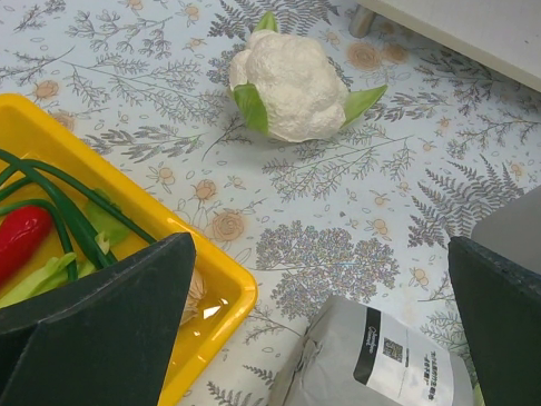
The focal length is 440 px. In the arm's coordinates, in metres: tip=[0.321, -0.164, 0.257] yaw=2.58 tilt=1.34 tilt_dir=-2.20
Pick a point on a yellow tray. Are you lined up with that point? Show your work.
Yellow tray: at (12, 125)
Where the gripper would land if it went straight down: (249, 338)
Offset right in the picture: about -0.194 m
Offset up in the picture: about 0.140 m
Picture right, in the arm's axes = (cos(yaw), sin(yaw)) = (cos(2.58), sin(2.58)) = (-0.846, 0.533)
Picture up, in the arm's axes = (-sin(yaw), cos(yaw)) = (-0.533, -0.846)
Move = offset right * picture right + offset up * picture up = -0.194 * (-0.846, 0.533) + 0.140 * (-0.533, -0.846) = (0.090, -0.222) m
Goal = tip + move = (0.321, -0.164) + (0.090, -0.222) = (0.411, -0.386) m
Distance to move = sqrt(0.090^2 + (-0.222)^2) = 0.240 m
Lined up (within 0.02 m)? 0.240 >= 0.02, so no
